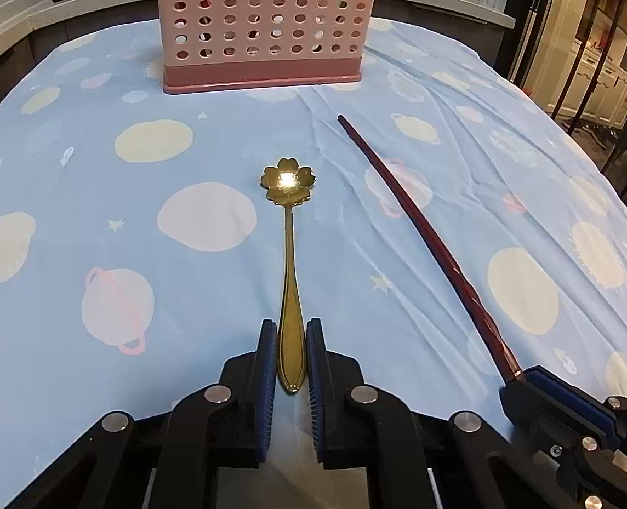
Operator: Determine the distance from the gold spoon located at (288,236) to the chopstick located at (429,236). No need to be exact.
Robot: ~3 inches.
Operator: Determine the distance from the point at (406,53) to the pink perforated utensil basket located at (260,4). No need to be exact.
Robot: ~10 inches.
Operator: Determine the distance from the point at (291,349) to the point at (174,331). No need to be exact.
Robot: ~2 inches.
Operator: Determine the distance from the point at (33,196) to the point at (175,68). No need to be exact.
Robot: ~6 inches.
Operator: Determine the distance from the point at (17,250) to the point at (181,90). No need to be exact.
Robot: ~7 inches.
